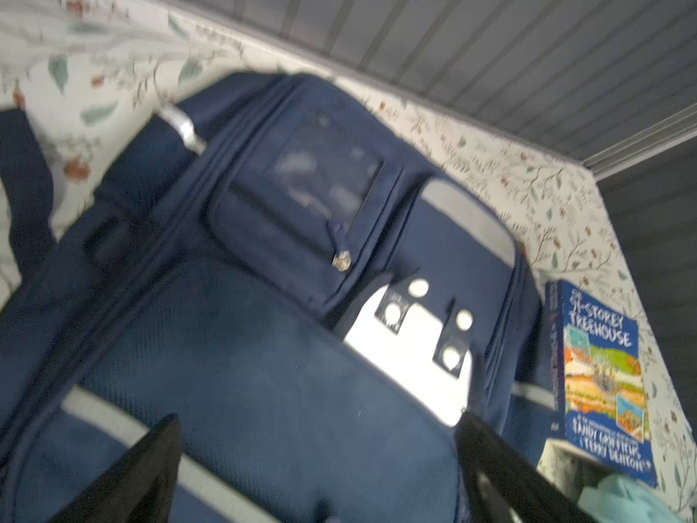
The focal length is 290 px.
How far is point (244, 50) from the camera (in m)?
0.31
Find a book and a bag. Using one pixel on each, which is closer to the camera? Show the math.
Book: pixel (594, 336), depth ~ 38.5 cm
Bag: pixel (272, 235), depth ~ 20.9 cm
Depths: 20.9 < 38.5
Closer: bag
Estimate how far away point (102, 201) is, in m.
0.19
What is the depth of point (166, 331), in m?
0.17
